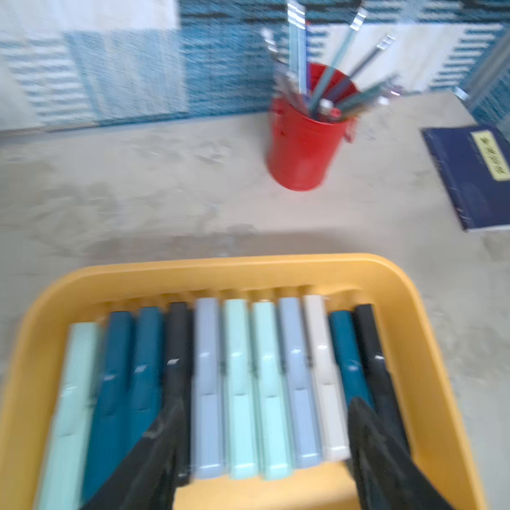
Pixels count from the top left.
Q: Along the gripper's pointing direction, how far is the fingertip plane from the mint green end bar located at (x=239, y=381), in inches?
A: 4.6 inches
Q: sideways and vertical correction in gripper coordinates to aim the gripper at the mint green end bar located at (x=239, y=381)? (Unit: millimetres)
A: 29 millimetres left / 126 millimetres down
